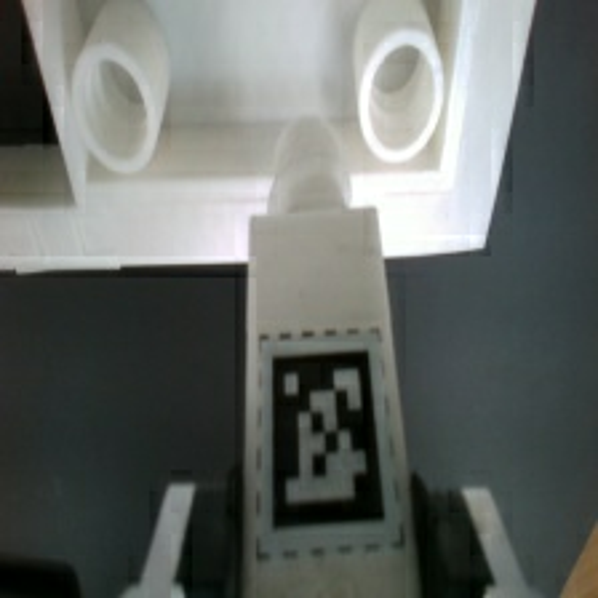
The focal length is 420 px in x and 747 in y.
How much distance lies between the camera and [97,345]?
0.26 metres

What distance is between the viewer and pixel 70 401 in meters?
0.28

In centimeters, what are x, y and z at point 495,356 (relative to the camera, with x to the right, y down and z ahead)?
(12.2, 2.2, 26.8)

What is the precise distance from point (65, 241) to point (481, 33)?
18.3cm

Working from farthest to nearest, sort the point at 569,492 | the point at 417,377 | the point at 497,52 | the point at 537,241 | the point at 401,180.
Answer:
the point at 569,492 > the point at 417,377 > the point at 537,241 > the point at 401,180 > the point at 497,52

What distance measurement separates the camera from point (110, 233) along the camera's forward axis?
0.627ft

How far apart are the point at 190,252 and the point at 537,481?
0.916 feet

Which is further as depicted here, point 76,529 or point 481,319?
point 76,529

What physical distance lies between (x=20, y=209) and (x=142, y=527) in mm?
200

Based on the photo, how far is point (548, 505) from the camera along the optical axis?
1.104 ft

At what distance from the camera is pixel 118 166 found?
0.18 metres

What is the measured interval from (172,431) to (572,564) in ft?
1.15

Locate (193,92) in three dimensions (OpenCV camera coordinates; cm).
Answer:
(-5.0, -5.2, 19.3)

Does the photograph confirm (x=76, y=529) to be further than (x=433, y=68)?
Yes

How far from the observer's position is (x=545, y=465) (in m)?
0.32

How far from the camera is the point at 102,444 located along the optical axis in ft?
0.98

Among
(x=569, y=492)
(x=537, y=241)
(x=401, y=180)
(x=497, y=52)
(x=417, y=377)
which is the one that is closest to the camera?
(x=497, y=52)

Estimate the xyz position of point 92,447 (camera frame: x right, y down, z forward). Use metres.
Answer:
(-0.149, 0.061, 0.300)

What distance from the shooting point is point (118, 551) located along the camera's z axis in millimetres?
354

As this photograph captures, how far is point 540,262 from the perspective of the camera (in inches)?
9.41

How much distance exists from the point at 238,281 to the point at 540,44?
0.537ft

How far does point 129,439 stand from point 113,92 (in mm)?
160

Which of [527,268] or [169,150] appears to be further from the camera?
[527,268]
